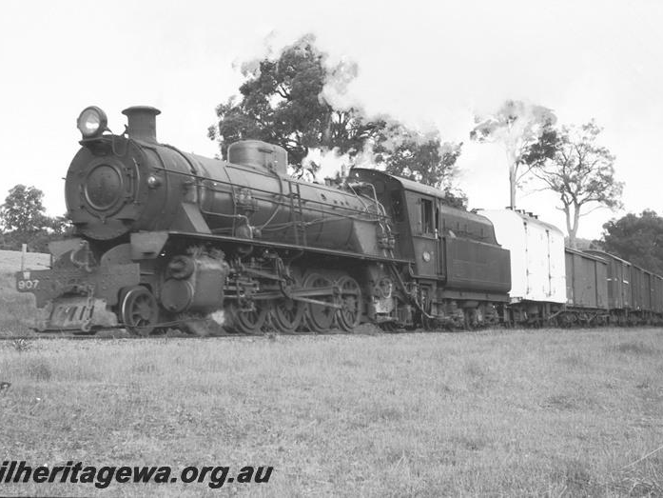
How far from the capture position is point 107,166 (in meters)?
12.3

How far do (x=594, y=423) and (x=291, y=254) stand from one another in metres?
9.05

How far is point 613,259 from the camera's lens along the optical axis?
112 ft

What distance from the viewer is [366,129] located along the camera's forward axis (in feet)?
96.5

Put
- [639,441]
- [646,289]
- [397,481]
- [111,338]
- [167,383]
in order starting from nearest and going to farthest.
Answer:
[397,481] < [639,441] < [167,383] < [111,338] < [646,289]

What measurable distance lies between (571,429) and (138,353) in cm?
478

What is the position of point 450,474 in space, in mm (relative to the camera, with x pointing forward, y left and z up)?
(4333, -731, -1386)

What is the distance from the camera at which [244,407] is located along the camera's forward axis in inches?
235

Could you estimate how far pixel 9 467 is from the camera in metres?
3.98

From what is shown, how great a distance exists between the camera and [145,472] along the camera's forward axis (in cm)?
411

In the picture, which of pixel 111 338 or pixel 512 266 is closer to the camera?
pixel 111 338

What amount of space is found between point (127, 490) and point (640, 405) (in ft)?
17.7

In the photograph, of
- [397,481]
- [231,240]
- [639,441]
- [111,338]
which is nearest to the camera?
[397,481]

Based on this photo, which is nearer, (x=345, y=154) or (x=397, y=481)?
(x=397, y=481)

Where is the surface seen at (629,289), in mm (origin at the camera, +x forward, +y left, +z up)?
(36190, -15332, -2104)

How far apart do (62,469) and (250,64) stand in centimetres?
2806

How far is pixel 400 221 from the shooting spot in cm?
1825

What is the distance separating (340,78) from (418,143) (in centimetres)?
570

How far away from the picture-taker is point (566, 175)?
4644 cm

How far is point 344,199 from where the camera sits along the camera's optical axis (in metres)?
16.9

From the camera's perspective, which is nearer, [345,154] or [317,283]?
[317,283]

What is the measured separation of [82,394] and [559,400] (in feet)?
15.2

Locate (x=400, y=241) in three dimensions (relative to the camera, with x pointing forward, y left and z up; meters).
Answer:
(18.34, -1.81, 0.20)
